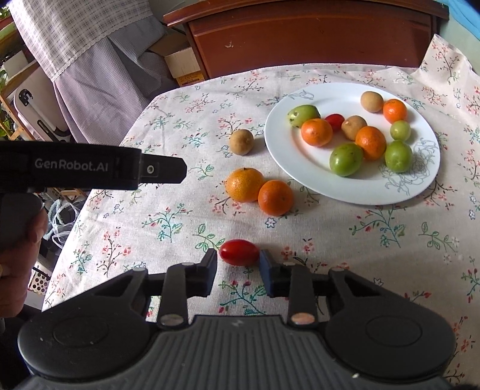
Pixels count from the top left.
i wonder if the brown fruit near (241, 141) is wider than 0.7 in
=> yes
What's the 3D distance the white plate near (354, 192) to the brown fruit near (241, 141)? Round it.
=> 5 in
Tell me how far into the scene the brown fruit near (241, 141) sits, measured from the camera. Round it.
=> 9 in
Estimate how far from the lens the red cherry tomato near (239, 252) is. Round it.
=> 6 in
